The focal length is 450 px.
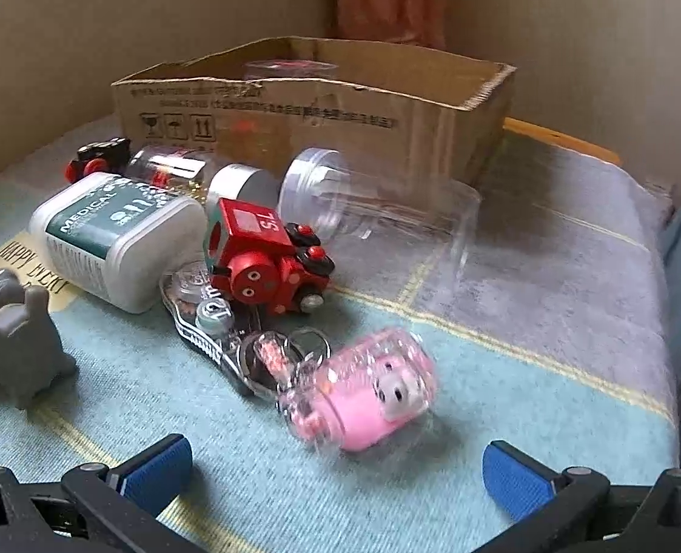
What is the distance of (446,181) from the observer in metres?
0.230

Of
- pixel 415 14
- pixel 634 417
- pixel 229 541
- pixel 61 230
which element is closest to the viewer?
pixel 229 541

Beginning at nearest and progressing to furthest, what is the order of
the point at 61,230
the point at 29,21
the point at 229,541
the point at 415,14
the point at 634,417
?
the point at 229,541, the point at 634,417, the point at 61,230, the point at 29,21, the point at 415,14

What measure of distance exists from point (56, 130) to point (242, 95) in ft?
1.227

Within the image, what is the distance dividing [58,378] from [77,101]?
1.523 ft

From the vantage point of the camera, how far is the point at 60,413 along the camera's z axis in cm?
15.3

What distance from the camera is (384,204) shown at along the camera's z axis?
0.254 meters

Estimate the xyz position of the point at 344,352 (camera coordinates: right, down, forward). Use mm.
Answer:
(1, 25, 151)

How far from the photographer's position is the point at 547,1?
2.946 feet

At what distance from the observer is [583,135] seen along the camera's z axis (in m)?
1.041

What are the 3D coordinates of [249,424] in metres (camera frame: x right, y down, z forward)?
(-0.033, 0.053, 0.155)

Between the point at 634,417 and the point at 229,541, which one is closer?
the point at 229,541

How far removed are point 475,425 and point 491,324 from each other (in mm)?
59

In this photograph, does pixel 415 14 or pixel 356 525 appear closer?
pixel 356 525

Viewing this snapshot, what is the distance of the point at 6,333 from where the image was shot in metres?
0.135

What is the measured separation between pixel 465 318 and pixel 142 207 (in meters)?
0.161

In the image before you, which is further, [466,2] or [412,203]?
[466,2]

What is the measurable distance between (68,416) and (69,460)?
21 millimetres

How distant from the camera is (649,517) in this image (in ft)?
0.191

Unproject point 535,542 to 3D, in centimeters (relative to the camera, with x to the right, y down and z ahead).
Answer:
(3.2, 4.2, 5.9)

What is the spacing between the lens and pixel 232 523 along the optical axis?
124 mm

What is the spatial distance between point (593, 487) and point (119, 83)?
0.345 metres

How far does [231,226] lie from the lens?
17.8 centimetres
